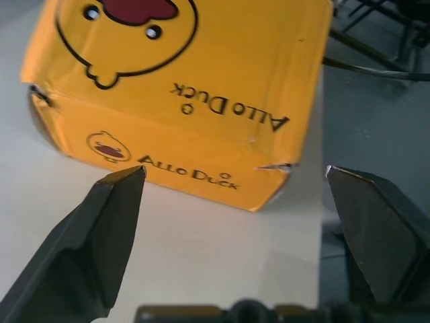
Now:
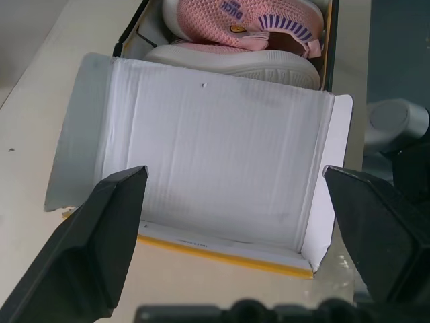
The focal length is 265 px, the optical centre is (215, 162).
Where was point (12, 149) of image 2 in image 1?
out of view
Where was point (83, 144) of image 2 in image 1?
out of view
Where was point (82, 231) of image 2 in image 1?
on the gripper
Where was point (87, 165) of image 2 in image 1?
out of view
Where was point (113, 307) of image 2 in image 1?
on the gripper
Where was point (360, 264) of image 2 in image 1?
on the gripper
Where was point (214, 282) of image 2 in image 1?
out of view
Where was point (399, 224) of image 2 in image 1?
on the gripper
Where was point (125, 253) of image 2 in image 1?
on the gripper
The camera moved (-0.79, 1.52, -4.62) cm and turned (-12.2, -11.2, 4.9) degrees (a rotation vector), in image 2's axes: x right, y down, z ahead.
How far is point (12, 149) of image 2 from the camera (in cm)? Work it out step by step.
Match in image 1: out of view, so can't triangulate
Estimated depth ≈ 24.4 cm
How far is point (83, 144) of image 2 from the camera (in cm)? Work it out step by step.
Match in image 1: out of view, so can't triangulate
Estimated depth ≈ 20.2 cm
